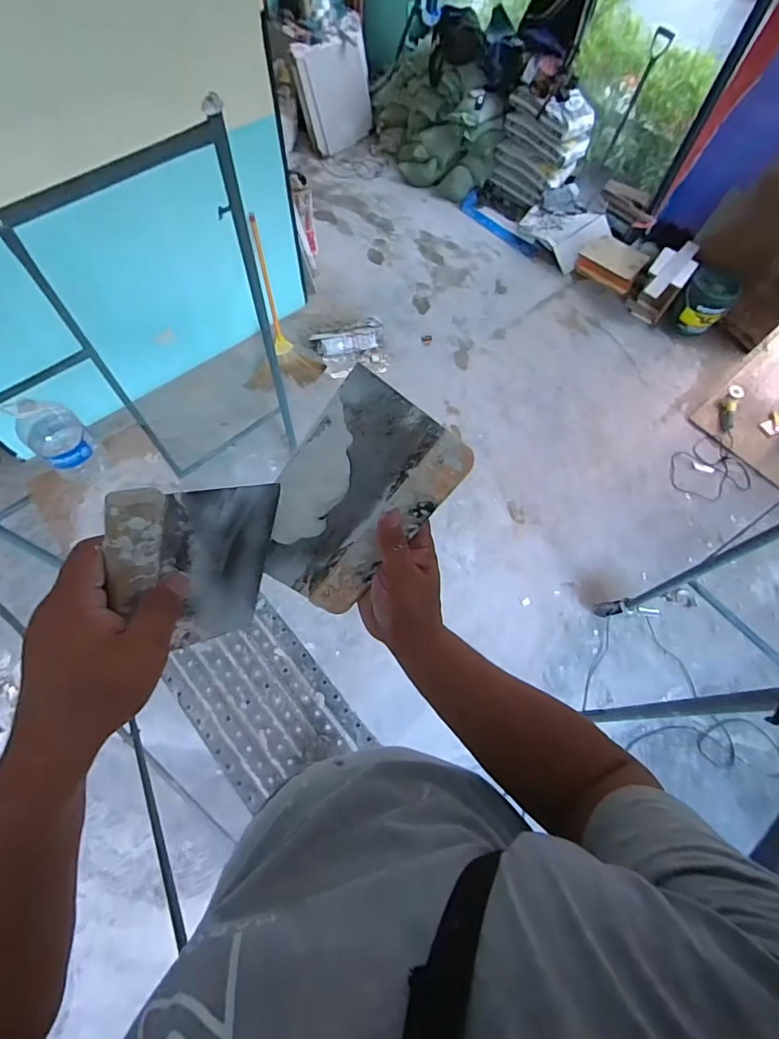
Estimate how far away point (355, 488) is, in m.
0.384
